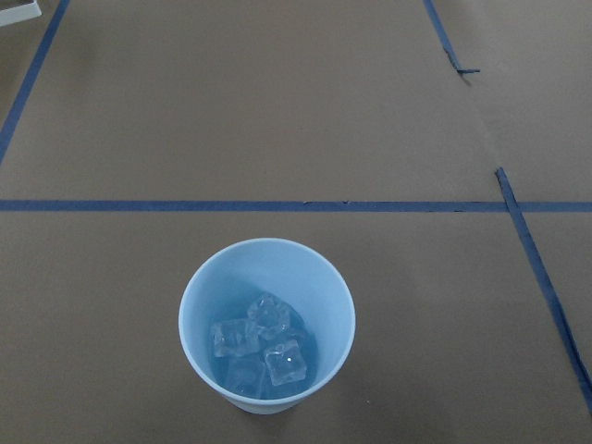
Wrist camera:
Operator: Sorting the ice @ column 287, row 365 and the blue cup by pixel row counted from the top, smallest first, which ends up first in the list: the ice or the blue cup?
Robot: the blue cup
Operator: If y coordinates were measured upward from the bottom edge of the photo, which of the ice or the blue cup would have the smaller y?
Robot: the ice
